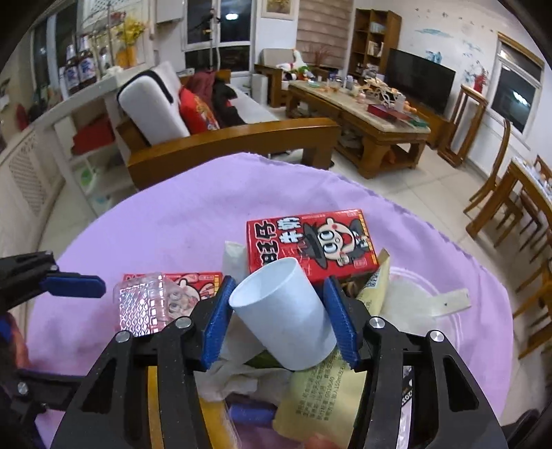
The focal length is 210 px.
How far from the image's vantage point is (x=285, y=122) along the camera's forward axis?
2.580 ft

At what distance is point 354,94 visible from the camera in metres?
1.629

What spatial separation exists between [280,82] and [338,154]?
4.624 feet

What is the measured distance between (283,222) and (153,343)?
10.8 centimetres

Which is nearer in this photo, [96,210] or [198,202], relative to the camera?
[198,202]

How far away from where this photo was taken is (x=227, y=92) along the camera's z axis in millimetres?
1253

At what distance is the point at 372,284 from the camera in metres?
0.125

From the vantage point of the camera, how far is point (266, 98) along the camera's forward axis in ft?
8.253

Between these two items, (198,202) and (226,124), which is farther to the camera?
(226,124)

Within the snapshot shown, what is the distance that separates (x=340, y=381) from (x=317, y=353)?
22 mm

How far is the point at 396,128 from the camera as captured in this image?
123.3cm

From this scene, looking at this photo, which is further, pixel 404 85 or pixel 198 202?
pixel 404 85

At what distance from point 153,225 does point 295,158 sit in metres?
0.831

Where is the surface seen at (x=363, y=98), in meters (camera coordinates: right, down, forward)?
(0.765, -1.177, 1.513)

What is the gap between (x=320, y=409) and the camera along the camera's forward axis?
3.14 inches

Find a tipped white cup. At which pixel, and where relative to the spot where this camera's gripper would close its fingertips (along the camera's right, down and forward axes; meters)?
(283, 318), offset (0.002, 0.001, -0.041)

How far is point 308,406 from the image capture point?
0.082 metres

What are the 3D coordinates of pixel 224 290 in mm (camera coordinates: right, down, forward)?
(-26, 29, 101)
